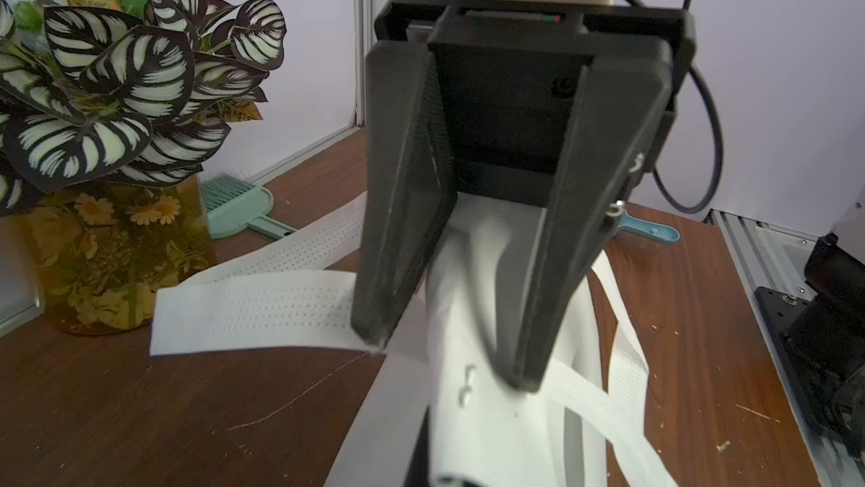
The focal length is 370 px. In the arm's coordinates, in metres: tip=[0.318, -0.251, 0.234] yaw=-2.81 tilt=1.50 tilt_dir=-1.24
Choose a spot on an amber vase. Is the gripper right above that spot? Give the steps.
Amber vase: at (117, 242)
Spot straight below the gripper: (457, 411)
Offset right in the picture ≈ -0.279 m
Offset up in the picture ≈ 0.193 m
Picture right, in the arm's axes = (cos(yaw), sin(yaw)) = (cos(-2.81), sin(-2.81)) = (-0.946, -0.326)
Picture up, in the arm's axes = (-sin(yaw), cos(yaw)) = (0.326, -0.946)
Move = offset right × picture right + offset up × picture up = -0.279 × (-0.946, -0.326) + 0.193 × (0.326, -0.946) = (0.327, -0.092) m
Target = tip + move = (0.318, -0.251) + (0.327, -0.092) = (0.645, -0.343) m
Length of the move = √(0.327² + (-0.092)²) = 0.340 m
Lined up (within 0.02 m)? 0.340 ≥ 0.02, so no
